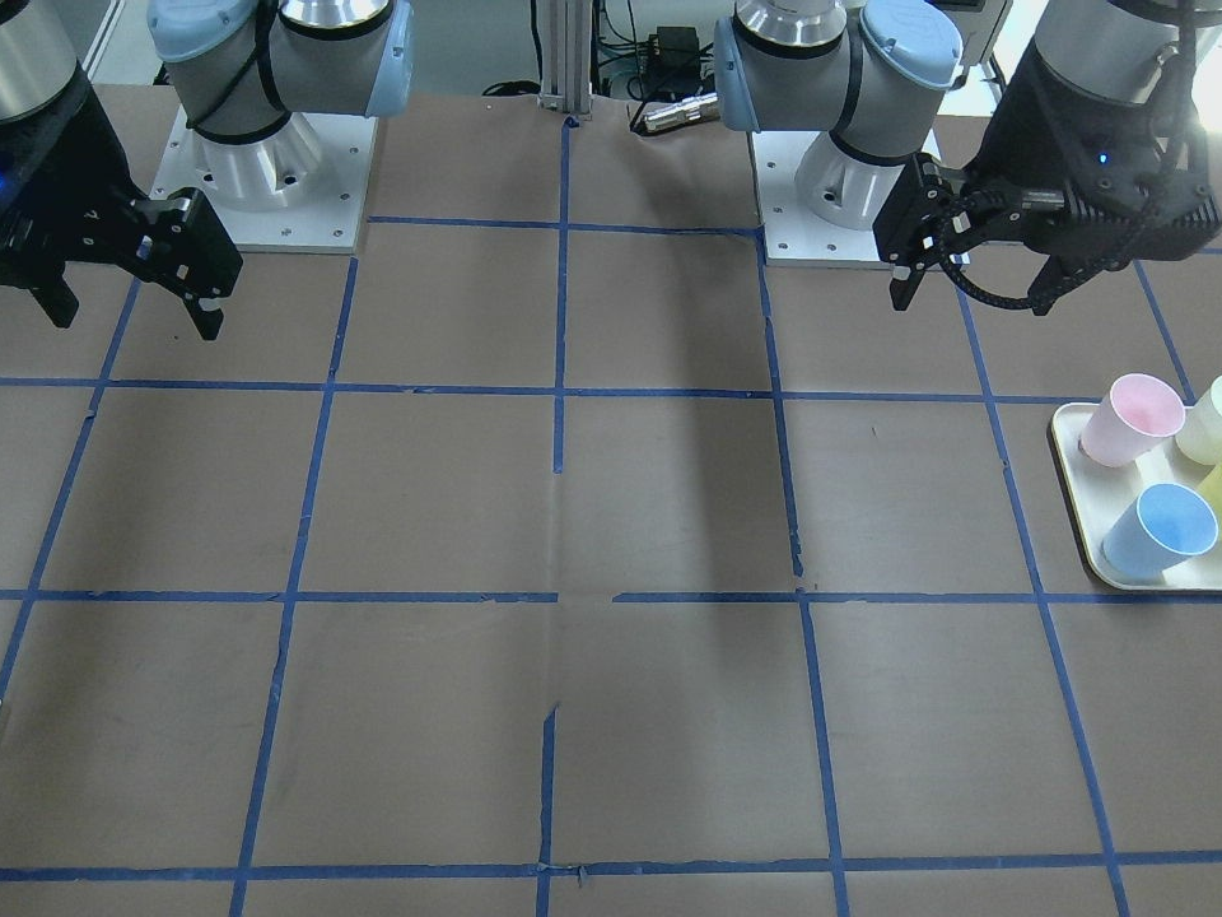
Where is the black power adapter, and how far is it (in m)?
(677, 43), 2.259 m
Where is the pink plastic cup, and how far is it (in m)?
(1137, 410), 0.938 m
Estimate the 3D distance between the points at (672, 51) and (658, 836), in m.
2.02
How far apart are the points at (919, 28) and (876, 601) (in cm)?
60.0
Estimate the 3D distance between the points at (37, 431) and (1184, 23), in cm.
100.9
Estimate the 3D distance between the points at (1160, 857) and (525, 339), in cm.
78.4
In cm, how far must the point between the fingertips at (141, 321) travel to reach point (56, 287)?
4.9
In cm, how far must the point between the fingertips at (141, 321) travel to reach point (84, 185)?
13.5
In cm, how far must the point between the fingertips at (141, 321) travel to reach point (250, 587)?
35.4
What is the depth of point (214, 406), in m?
0.94
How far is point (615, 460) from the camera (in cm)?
93.1
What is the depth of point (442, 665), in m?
0.82
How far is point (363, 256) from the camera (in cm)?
105.0
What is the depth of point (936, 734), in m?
0.81
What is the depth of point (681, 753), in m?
0.79
